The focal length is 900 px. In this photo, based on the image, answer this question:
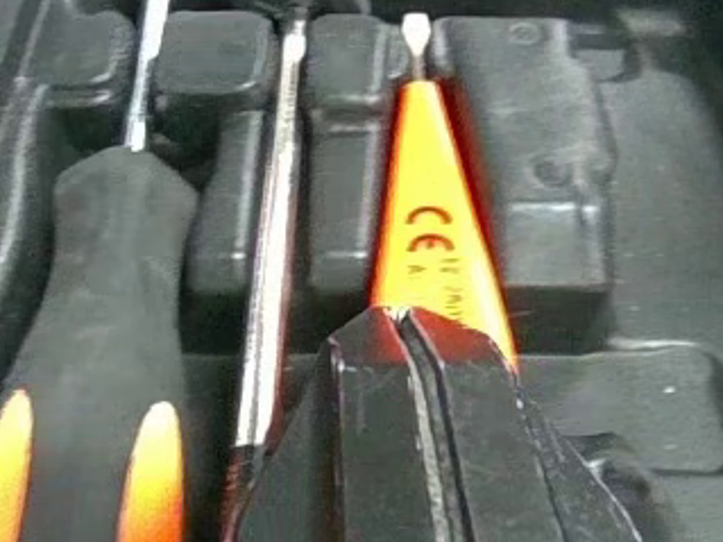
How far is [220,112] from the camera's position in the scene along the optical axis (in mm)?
128

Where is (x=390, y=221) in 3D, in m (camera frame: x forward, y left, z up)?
(0.115, -0.004, 0.006)

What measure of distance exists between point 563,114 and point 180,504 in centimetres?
7.2

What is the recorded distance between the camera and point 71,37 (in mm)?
129

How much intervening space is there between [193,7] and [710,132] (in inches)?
3.37

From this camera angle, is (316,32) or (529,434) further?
(316,32)

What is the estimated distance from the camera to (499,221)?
113 mm

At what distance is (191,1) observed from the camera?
0.150 metres

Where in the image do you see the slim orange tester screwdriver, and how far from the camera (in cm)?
[422,191], 11.7 cm

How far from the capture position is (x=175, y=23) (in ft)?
0.444

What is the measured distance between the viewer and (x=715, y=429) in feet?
0.358

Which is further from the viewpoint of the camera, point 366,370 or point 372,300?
point 372,300

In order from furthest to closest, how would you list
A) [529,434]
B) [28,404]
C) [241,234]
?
1. [241,234]
2. [28,404]
3. [529,434]

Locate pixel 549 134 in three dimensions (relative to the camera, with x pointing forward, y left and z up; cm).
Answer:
(12.0, -2.5, 1.8)

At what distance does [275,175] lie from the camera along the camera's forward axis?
0.121 metres

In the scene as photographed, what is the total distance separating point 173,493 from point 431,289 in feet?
0.125

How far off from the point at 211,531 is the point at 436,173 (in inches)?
2.12

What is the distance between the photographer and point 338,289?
112mm
